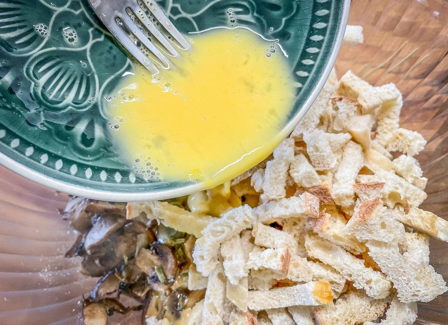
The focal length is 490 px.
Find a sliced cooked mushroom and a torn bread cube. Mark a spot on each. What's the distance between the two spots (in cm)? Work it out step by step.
Sliced cooked mushroom: at (102, 230), depth: about 27.4 cm
Torn bread cube: at (348, 266), depth: about 24.6 cm
Difference in the image plane: about 13.1 cm
Depth difference = 27.4 - 24.6 = 2.8 cm
Straight-line distance = sqrt(difference in the image plane^2 + depth difference^2) = sqrt(13.1^2 + 2.8^2) = 13.4 cm
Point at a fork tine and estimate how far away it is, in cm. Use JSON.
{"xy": [144, 40], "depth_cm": 24.1}
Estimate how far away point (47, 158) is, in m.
0.216
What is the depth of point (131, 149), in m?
0.229
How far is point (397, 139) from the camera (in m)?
0.283
